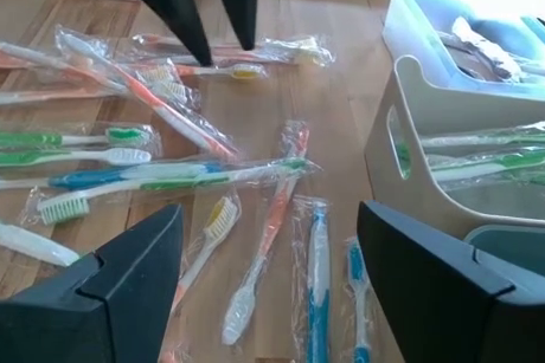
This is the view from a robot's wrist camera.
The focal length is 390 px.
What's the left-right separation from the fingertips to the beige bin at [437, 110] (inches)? 6in right.
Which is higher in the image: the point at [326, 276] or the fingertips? The fingertips.
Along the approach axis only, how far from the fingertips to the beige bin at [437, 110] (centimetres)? Approximately 20cm.
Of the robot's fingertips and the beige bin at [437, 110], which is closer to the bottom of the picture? The robot's fingertips.
